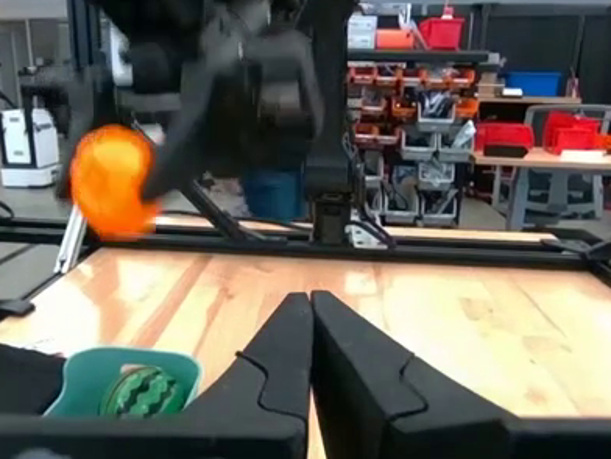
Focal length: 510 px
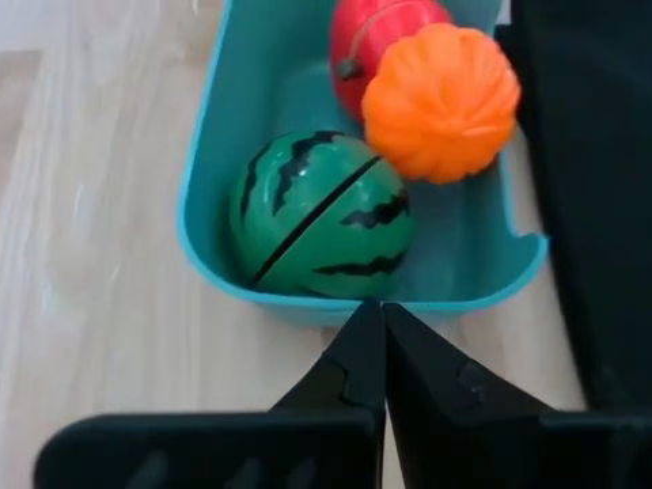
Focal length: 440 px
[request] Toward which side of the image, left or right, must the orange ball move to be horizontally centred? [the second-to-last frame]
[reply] right
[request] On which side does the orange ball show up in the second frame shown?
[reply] right
